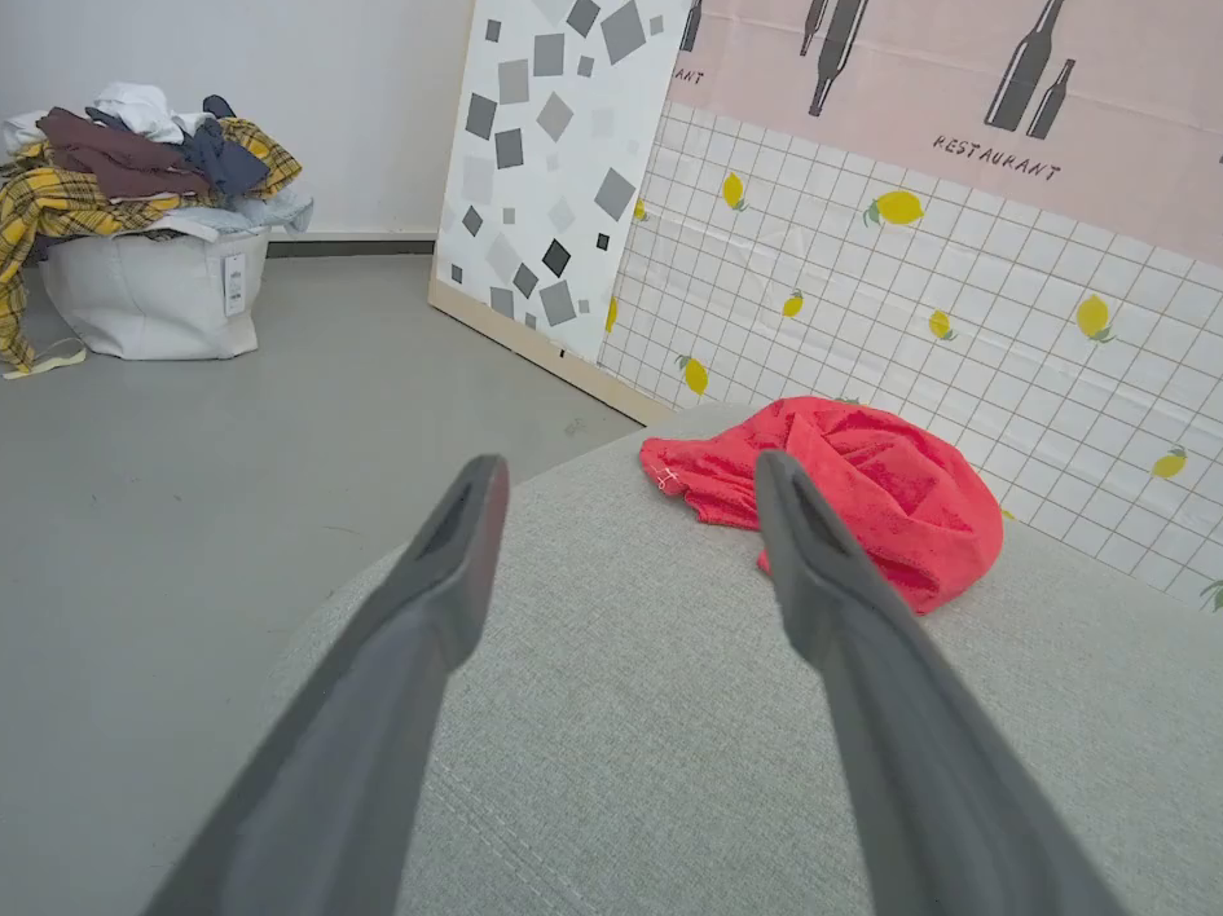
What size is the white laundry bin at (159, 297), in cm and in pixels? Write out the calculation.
True span ≈ 34.0 cm
Opposite edges: (52, 302), (256, 293)
Span in pixels = √((256 − 52)² + (302 − 293)²) = 204 px
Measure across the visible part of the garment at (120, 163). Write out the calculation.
True span ≈ 10.2 cm
Opposite edges: (109, 197), (131, 133)
Span in pixels = √((131 − 109)² + (197 − 133)²) = 68 px
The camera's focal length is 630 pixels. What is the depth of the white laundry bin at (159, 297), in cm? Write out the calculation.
Depth = focal length × true span / span in pixels = 630 × 34.0 / 204 = 105.0 cm
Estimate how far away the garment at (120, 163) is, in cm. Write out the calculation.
Depth = focal length × true span / span in pixels = 630 × 10.2 / 68 = 94.5 cm
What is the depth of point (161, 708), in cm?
59.3
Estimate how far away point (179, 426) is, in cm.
98.2
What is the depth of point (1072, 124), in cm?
82.5
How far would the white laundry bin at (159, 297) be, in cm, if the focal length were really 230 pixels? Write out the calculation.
Depth = focal length × true span / span in pixels = 230 × 34.0 / 204 = 38.3 cm
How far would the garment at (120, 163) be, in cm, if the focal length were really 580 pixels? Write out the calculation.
Depth = focal length × true span / span in pixels = 580 × 10.2 / 68 = 87.0 cm
